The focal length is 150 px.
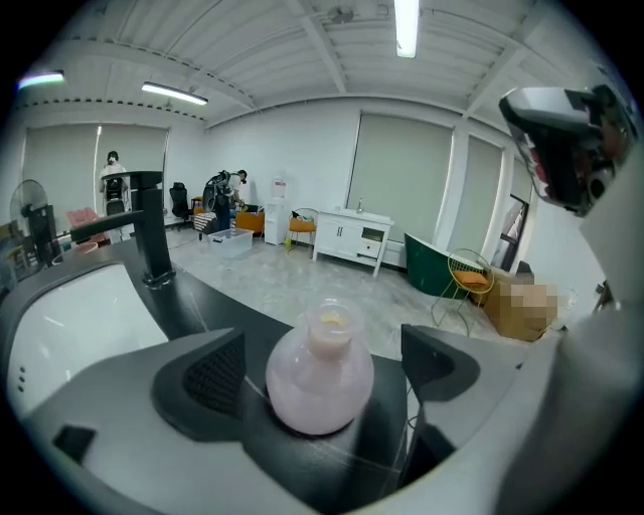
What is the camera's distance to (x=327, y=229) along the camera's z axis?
2102 millimetres

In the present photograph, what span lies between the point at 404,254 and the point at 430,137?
2026mm

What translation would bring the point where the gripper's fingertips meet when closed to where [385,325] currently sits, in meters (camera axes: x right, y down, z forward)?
(0.540, 0.579, 1.130)

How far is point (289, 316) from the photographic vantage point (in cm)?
117.5

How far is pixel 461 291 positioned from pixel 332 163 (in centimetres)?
281.6

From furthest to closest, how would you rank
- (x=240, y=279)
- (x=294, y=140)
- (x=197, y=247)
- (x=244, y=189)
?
(x=244, y=189)
(x=294, y=140)
(x=197, y=247)
(x=240, y=279)

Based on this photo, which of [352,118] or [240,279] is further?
[352,118]

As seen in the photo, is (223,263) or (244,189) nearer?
(223,263)

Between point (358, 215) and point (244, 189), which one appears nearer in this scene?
point (358, 215)

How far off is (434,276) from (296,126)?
3.298m

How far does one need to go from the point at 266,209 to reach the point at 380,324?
8.167 ft

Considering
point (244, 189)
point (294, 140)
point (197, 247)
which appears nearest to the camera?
point (197, 247)

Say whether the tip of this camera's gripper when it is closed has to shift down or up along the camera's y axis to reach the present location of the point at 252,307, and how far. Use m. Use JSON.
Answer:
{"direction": "down", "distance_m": 0.392}

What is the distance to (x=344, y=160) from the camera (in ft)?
7.295

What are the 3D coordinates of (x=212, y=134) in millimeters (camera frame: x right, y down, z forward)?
(-2858, -3096, 2707)

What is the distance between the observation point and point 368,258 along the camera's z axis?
2.080m

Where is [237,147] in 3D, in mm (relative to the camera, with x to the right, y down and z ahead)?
(-1913, -2382, 2647)

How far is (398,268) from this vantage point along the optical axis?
2.422 metres

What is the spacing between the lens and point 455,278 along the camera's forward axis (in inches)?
47.84

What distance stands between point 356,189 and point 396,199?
67.8cm

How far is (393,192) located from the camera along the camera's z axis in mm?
2219

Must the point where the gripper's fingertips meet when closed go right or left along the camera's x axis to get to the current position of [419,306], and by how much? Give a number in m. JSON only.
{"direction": "right", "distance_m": 1.093}

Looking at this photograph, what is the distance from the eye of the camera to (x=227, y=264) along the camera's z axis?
5.786ft

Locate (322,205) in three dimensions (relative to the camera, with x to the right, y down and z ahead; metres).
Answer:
(-0.042, -0.850, 2.515)

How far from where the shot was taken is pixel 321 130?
7.072ft

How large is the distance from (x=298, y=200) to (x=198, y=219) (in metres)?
2.288

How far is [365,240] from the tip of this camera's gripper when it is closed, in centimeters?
200.2
